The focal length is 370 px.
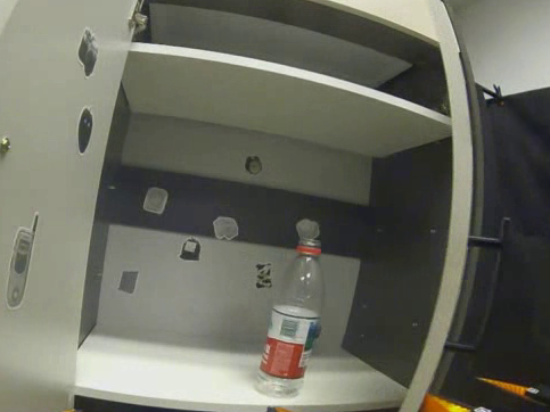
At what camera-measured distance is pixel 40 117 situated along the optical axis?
16.1cm

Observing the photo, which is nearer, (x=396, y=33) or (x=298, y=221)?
(x=396, y=33)

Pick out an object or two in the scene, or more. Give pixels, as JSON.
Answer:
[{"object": "clear plastic bottle", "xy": [290, 326]}]

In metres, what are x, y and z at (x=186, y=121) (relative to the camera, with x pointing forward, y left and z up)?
(0.656, 0.160, 0.184)

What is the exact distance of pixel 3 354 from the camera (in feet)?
0.44

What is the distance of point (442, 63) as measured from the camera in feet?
1.71

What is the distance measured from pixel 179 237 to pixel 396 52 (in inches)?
21.48

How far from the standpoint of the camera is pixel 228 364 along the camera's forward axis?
19.62 inches

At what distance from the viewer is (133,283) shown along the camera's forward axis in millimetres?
597

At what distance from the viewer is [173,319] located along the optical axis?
61.1 cm

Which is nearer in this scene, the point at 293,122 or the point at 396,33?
the point at 396,33

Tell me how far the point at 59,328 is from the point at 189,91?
1.370 feet

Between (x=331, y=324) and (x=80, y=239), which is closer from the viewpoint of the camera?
(x=80, y=239)

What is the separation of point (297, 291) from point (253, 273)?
25.4cm

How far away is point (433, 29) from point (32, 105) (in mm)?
592

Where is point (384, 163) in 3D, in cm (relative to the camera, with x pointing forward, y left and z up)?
(70.7, -22.3, 9.8)

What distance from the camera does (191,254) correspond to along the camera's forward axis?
0.63 meters

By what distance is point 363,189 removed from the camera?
73.9 centimetres
